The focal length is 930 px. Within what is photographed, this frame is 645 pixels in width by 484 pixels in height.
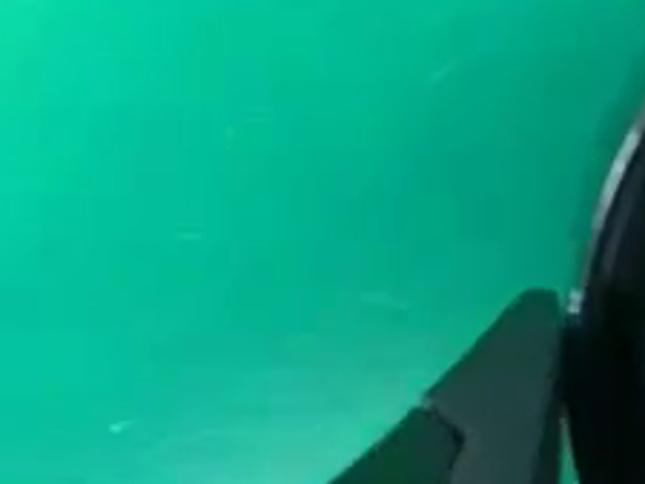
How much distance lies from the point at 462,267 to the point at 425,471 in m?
0.135

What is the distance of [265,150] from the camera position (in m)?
0.198

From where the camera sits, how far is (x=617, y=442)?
0.094 metres

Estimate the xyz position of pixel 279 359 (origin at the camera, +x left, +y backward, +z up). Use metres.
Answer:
(0.008, -0.207, -0.025)

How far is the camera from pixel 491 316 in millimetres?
199

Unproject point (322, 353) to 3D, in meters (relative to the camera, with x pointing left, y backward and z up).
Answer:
(-0.001, -0.205, -0.024)

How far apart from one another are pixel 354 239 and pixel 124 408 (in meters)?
0.061

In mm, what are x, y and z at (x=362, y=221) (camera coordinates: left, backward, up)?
(-9, -199, 4)

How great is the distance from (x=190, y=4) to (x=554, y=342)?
5.10 inches

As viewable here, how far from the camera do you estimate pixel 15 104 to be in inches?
8.03

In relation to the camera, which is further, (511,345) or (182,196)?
(182,196)

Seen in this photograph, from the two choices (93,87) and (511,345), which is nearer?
(511,345)

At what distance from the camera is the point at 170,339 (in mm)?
209

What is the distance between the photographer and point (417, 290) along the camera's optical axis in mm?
200

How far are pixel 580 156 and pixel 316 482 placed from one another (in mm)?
92

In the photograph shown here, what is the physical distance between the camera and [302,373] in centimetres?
20.7

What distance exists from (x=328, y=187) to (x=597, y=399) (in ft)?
0.366

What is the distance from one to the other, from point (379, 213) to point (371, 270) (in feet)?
0.041

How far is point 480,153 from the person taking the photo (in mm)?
192

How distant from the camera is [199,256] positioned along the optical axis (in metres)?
0.204

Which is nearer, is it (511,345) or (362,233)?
(511,345)
